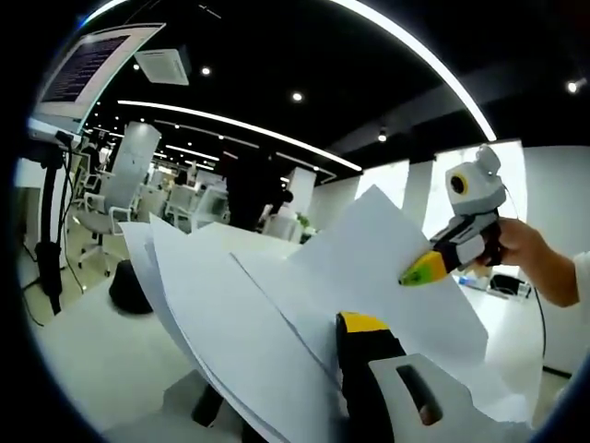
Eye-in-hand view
Input: Which one is closer up, the surface at (399, 202) or the surface at (304, 187)?
Output: the surface at (399, 202)
Input: From where this photo was taken, how far away is the surface at (361, 283)? I need it in m.
Output: 0.18 meters
Input: What's the 3D distance the surface at (399, 202) to the surface at (182, 107)? I need it in m.
Output: 5.47 meters
Input: The surface at (182, 107) — depth? I need it in m.
Output: 3.30 meters
Input: For my depth test, please say which of the surface at (417, 199) and the surface at (277, 224) is the farther object.
Output: the surface at (417, 199)
Input: How far away from the viewer does the surface at (305, 182) sit? I need it in m.
Output: 6.28 meters
Input: How far would I have to move to get from the surface at (361, 283) to the surface at (277, 224) in a straight line? I need it in m.
Output: 2.46 meters
